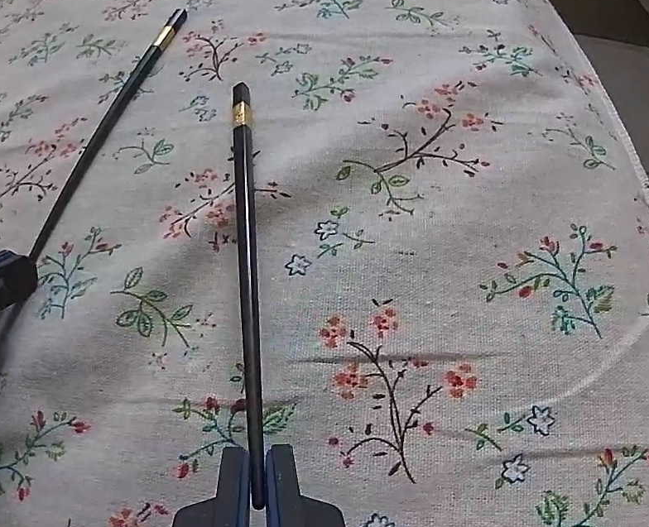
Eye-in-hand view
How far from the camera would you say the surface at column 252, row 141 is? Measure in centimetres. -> About 22.2 centimetres.
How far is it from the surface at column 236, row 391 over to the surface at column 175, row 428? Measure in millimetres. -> About 24 millimetres.
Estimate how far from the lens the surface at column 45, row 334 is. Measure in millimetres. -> About 180 millimetres.
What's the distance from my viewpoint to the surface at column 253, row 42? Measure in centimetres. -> About 26.4 centimetres.
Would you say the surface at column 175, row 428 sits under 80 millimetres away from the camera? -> No.
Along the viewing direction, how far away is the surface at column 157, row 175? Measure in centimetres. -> About 21.9 centimetres.
